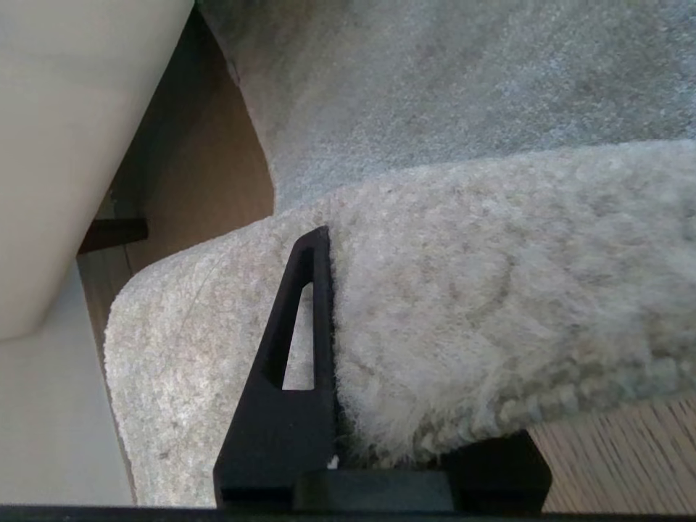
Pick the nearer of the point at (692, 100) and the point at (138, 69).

The point at (692, 100).

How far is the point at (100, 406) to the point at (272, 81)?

49.5 centimetres.

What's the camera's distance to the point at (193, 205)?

57.9 centimetres.

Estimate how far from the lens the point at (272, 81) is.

43.2 centimetres.

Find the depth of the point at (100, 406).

62.1 centimetres.

